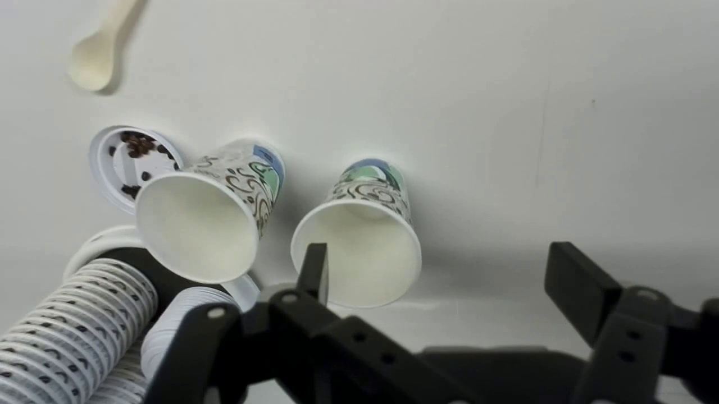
How wide is the cup at column 205, row 203 from the gripper's point of view? I need it in cm. Format: JSON
Answer: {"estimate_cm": 8.1}
What is the depth value of the cup at column 205, row 203? I need it in cm. Format: JSON
Answer: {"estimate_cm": 33.6}
